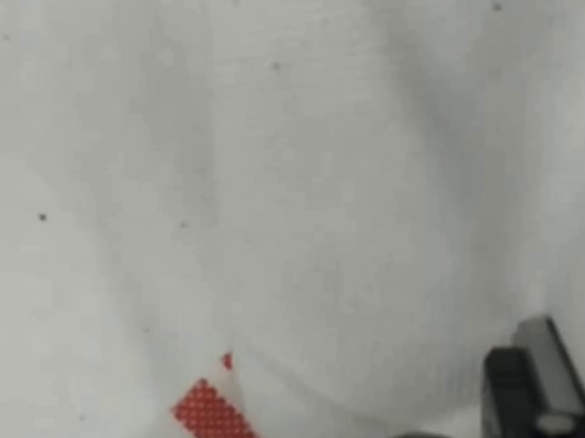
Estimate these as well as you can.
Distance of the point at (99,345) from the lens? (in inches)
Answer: around 8.4 inches
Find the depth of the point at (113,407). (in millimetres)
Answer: around 214 millimetres
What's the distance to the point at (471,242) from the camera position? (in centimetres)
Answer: around 17.0 centimetres
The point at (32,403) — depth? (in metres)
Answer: around 0.221 metres
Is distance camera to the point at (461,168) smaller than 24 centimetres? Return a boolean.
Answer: true
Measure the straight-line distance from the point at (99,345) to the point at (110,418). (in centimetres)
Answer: around 1.7 centimetres
